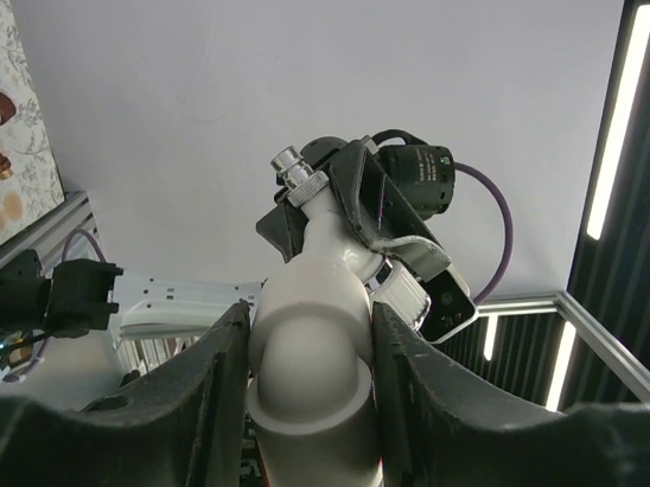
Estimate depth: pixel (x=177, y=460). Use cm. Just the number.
6.4
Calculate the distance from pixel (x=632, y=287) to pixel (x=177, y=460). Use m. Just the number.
2.690
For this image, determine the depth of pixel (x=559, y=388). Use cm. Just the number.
292.4
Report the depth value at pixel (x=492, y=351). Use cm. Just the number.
391.0
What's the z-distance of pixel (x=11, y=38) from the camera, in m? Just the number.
0.628
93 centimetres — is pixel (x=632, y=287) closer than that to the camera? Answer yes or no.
No
